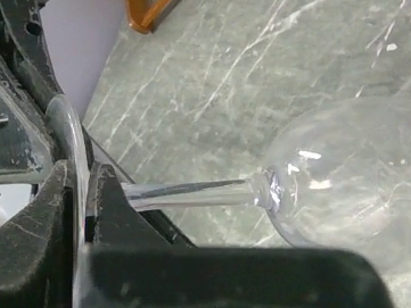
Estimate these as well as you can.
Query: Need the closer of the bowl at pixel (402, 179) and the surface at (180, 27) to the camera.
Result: The bowl at pixel (402, 179).
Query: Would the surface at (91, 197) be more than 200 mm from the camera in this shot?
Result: No.
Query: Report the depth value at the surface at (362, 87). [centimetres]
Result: 44.1 cm.
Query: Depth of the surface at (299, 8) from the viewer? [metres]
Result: 0.513 m.
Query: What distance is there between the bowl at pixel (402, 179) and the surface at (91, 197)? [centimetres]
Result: 32.3 cm.
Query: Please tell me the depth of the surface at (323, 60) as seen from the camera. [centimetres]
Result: 47.7 cm.
